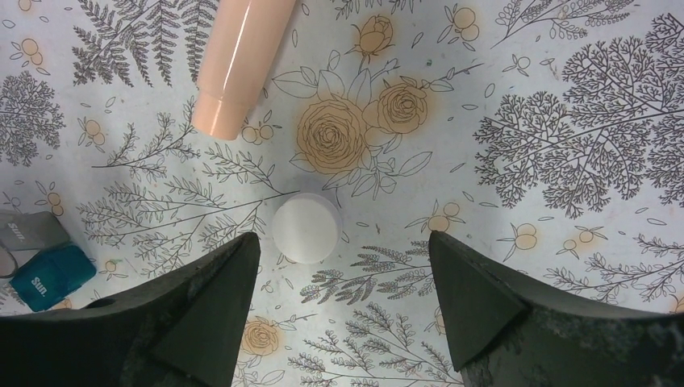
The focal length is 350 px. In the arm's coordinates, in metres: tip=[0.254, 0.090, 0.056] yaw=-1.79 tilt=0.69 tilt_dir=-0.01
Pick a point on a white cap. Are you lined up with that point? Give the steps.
White cap: pixel (307, 221)
Where the gripper would land, going straight down: (360, 211)
Offset right in the picture ≈ -0.028 m
Offset up in the picture ≈ -0.004 m
Picture right, in the arm's axes = (cos(yaw), sin(yaw)) = (cos(-1.79), sin(-1.79)) = (-0.217, -0.976)
Picture up, in the arm's axes = (-sin(yaw), cos(yaw)) = (0.976, -0.217)
Move = offset right × picture right + offset up × picture up = -0.028 × (-0.217, -0.976) + (-0.004) × (0.976, -0.217) = (0.002, 0.028) m
New position = tip + move = (0.254, 0.090) + (0.002, 0.028) = (0.256, 0.118) m
Length of the move = √(0.002² + 0.028²) = 0.028 m
Lined up (within 0.02 m)? 0.028 ≥ 0.02, so no
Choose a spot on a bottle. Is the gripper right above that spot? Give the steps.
Bottle: pixel (250, 23)
Where the gripper would land, going straight down: (360, 211)
Offset right in the picture ≈ -0.047 m
Offset up in the picture ≈ 0.094 m
Picture right, in the arm's axes = (cos(yaw), sin(yaw)) = (cos(-1.79), sin(-1.79)) = (-0.217, -0.976)
Picture up, in the arm's axes = (-sin(yaw), cos(yaw)) = (0.976, -0.217)
Move = offset right × picture right + offset up × picture up = -0.047 × (-0.217, -0.976) + 0.094 × (0.976, -0.217) = (0.102, 0.025) m
New position = tip + move = (0.254, 0.090) + (0.102, 0.025) = (0.356, 0.115) m
Length of the move = √(0.102² + 0.025²) = 0.105 m
Lined up (within 0.02 m)? 0.105 ≥ 0.02, so no
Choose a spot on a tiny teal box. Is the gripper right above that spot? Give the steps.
Tiny teal box: pixel (58, 270)
Where the gripper would land, going straight down: (360, 211)
Offset right in the picture ≈ -0.191 m
Offset up in the picture ≈ -0.040 m
Picture right, in the arm's axes = (cos(yaw), sin(yaw)) = (cos(-1.79), sin(-1.79)) = (-0.217, -0.976)
Picture up, in the arm's axes = (-sin(yaw), cos(yaw)) = (0.976, -0.217)
Move = offset right × picture right + offset up × picture up = -0.191 × (-0.217, -0.976) + (-0.040) × (0.976, -0.217) = (0.002, 0.195) m
New position = tip + move = (0.254, 0.090) + (0.002, 0.195) = (0.256, 0.285) m
Length of the move = √(0.002² + 0.195²) = 0.195 m
Lined up (within 0.02 m)? 0.195 ≥ 0.02, so no
